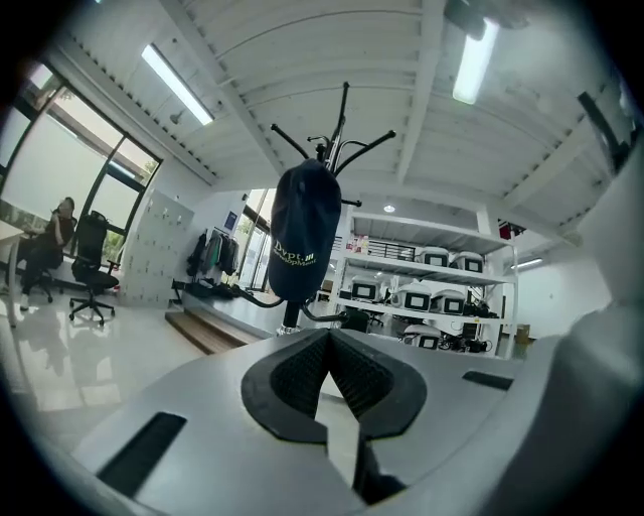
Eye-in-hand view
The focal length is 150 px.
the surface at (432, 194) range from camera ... 1.81 m
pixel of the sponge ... no sponge visible
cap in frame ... yes
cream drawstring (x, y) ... not in this picture
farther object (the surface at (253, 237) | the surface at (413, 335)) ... the surface at (253, 237)
